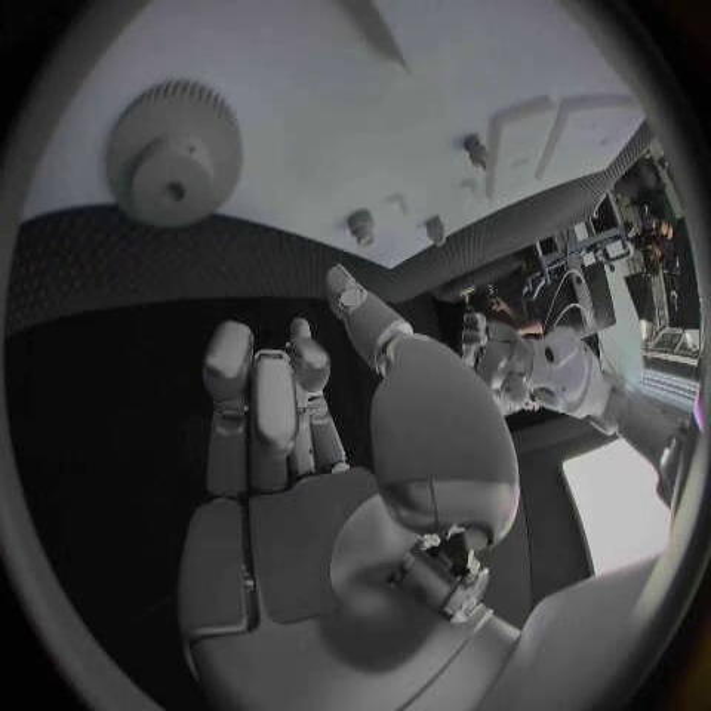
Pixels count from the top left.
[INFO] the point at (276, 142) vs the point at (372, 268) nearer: point at (276, 142)
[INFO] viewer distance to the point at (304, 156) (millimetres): 89
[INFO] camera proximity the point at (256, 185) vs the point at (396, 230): point at (256, 185)
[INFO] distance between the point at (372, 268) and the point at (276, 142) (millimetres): 251
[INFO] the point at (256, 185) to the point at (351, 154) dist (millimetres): 58
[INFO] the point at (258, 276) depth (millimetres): 202
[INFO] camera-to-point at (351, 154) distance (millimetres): 98
